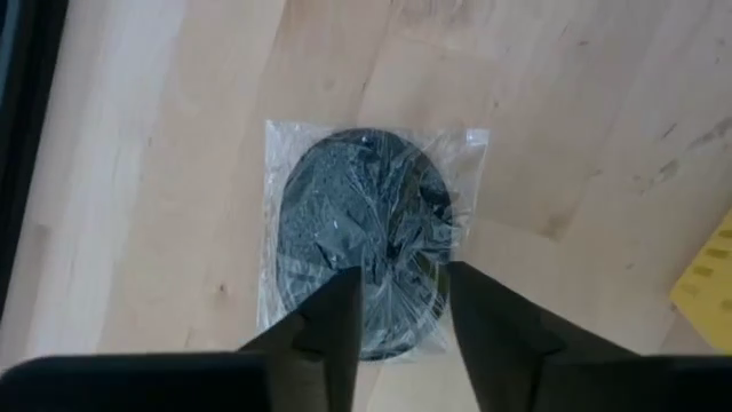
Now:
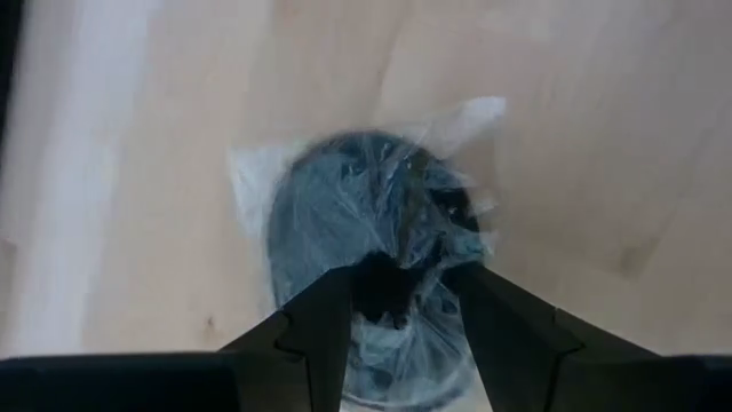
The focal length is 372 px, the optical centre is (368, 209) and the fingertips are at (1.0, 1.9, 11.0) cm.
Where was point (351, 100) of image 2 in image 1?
[342, 100]
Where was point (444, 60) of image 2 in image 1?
[418, 73]
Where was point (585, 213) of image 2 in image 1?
[522, 193]
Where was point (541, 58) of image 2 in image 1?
[491, 76]
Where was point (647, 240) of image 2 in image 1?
[566, 213]
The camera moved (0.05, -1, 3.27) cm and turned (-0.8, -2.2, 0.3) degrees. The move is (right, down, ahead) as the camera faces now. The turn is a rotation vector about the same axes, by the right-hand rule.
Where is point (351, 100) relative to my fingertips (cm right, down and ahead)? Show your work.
In image 1: (342, 100)
Lens distortion: small
With the camera's turn undone = (342, 100) rotated by (0.8, 2.2, -0.3) degrees = (356, 95)
Parallax in x = 356 − 351 = 5 px, too small to triangulate
Depth ≈ 12.6 cm
Right of the camera = (x − centre x) × depth / focal length = (351 − 368) × 12.6 / 372 = -0.6 cm
Down from the camera = (y − centre y) × depth / focal length = (100 − 209) × 12.6 / 372 = -3.7 cm
From the fingertips = (right, down, depth) − fingertips = (-0.6, -3.7, 12.6) − (1.0, 1.9, 11.0) = (-1.6, -5.6, 1.6) cm
Between the fingers? no
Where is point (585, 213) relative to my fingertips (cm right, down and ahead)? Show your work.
In image 1: (522, 193)
Lens distortion: small
With the camera's turn undone = (522, 193) rotated by (0.8, 2.2, -0.3) degrees = (539, 187)
Parallax in x = 539 − 585 = -46 px
Pixels from centre = 539 − 368 = 171 px
Depth = (focal length × move right − pixels from centre × move ahead) / parallax = (372 × 0.05 − 171 × 3.27) / (-46) = (18.6 − 559.17) / (-46) = -540.57 / (-46) = 11.8 cm
Right of the camera = (x − centre x) × depth / focal length = (585 − 368) × 11.8 / 372 = 6.9 cm
Down from the camera = (y − centre y) × depth / focal length = (213 − 209) × 11.8 / 372 = 0.1 cm
From the fingertips = (right, down, depth) − fingertips = (6.9, 0.1, 11.8) − (1.0, 1.9, 11.0) = (5.9, -1.8, 0.8) cm
Between the fingers? no
